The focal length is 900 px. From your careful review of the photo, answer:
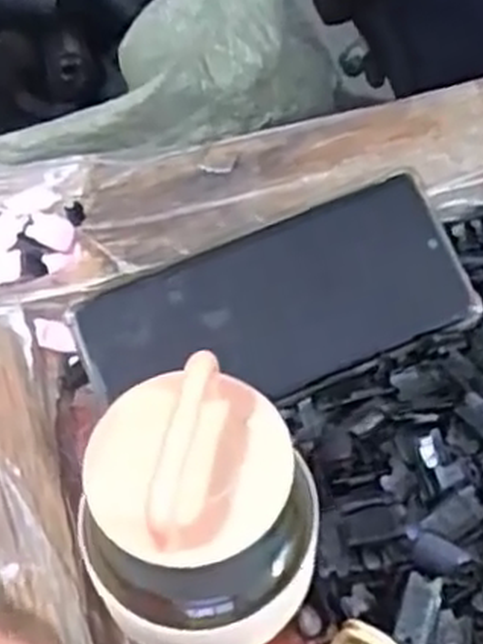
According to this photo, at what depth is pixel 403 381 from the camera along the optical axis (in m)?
0.375

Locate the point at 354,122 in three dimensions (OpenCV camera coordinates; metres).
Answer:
(0.055, -0.096, 0.432)

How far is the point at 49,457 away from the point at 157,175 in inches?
5.58

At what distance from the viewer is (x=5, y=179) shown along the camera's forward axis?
44.3 centimetres

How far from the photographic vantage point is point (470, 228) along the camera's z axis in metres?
0.413

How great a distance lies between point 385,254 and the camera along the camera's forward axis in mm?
389

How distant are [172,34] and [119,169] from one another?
0.489ft

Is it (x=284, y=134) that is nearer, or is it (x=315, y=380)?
(x=315, y=380)

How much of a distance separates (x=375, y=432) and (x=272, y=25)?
29.3 centimetres

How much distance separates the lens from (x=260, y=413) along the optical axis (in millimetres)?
271

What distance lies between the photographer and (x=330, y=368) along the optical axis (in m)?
0.383

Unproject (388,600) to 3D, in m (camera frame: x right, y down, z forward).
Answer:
(0.055, 0.104, 0.336)

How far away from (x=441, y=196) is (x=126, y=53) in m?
0.233

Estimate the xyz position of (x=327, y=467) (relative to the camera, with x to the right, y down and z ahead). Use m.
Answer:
(0.034, 0.057, 0.358)

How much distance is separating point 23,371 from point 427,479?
17.5 centimetres

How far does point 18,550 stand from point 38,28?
362 mm

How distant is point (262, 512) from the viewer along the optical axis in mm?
256

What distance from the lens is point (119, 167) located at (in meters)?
0.440

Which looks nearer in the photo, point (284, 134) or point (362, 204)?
point (362, 204)

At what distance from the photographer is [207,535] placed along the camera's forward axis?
0.252 m
